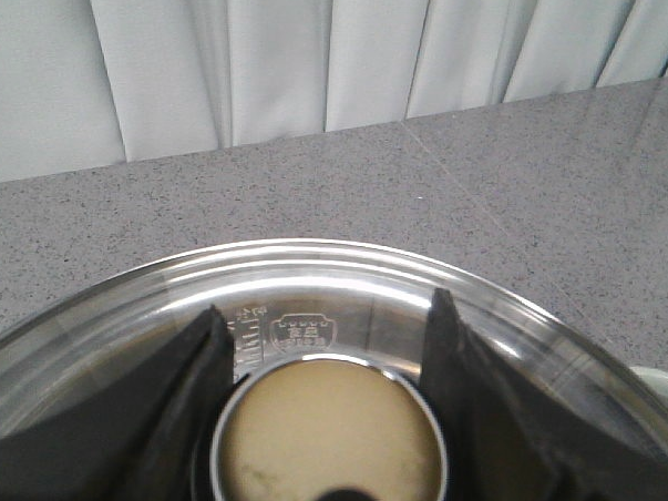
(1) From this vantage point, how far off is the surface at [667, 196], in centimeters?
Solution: 49.6 centimeters
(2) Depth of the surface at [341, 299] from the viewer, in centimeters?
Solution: 21.8 centimeters
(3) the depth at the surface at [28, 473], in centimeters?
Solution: 6.2 centimeters
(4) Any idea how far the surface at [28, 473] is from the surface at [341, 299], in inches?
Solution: 6.3 inches
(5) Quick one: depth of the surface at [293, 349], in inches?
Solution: 8.9 inches
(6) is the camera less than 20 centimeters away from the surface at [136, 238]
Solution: no
